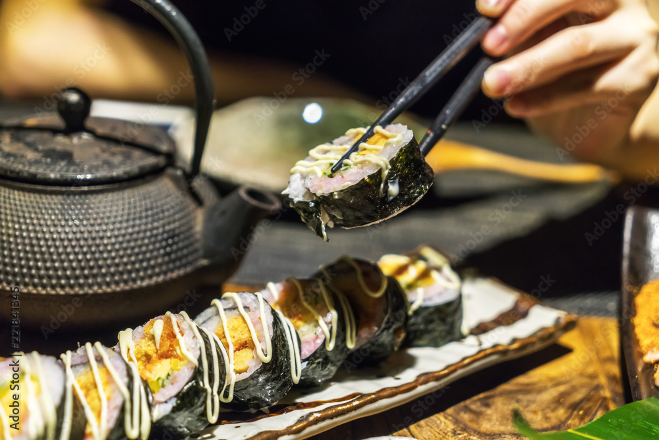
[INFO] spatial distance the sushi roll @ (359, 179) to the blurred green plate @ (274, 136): 25 cm
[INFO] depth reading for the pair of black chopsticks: 28 cm
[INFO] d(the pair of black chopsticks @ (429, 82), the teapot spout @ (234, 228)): 10 cm
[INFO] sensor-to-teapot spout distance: 29 cm
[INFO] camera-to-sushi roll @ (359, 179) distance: 24 cm
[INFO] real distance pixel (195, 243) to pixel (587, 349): 19 cm
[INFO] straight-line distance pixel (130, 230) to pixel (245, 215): 5 cm
